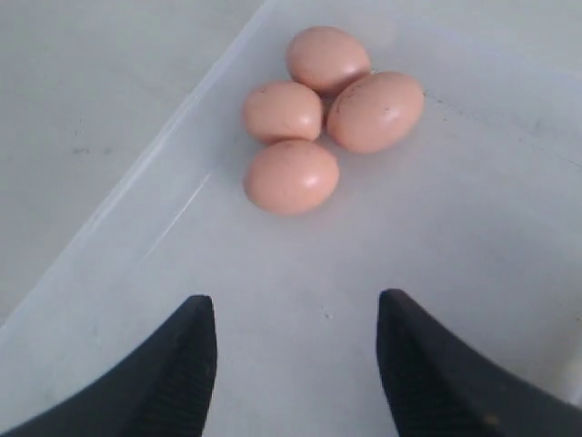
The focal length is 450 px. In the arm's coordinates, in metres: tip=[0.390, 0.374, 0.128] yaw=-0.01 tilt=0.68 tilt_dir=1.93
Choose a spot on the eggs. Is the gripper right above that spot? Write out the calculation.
Eggs: at (292, 176)
Spot straight below the gripper: (358, 327)
Offset right in the picture ≈ -0.030 m
Offset up in the picture ≈ 0.082 m
Picture right, in the arm's axes = (cos(yaw), sin(yaw)) = (cos(-0.01), sin(-0.01)) = (1.000, -0.010)
Picture up, in the arm's axes = (-sin(yaw), cos(yaw)) = (0.010, 1.000)
Move = offset right × picture right + offset up × picture up = -0.030 × (1.000, -0.010) + 0.082 × (0.010, 1.000) = (-0.029, 0.082) m
Goal = tip + move = (0.390, 0.374) + (-0.029, 0.082) = (0.361, 0.456) m
Distance to move = √((-0.029)² + 0.082²) = 0.087 m
Lined up (within 0.02 m)? 0.087 ≥ 0.02, so no
